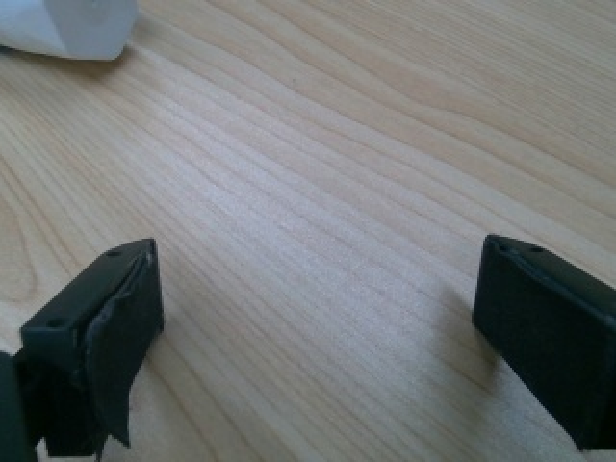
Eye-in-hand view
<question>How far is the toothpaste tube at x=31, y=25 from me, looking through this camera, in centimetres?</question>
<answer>Approximately 12.3 centimetres</answer>
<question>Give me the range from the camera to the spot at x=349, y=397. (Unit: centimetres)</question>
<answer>Approximately 9.7 centimetres</answer>
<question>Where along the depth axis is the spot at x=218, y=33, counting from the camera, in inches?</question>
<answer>Approximately 6.1 inches</answer>
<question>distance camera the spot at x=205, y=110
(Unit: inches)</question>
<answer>Approximately 5.4 inches</answer>
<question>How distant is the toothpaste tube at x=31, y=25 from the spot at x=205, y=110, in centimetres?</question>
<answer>Approximately 5.8 centimetres</answer>
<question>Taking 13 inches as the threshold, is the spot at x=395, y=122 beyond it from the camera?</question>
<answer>Nope</answer>
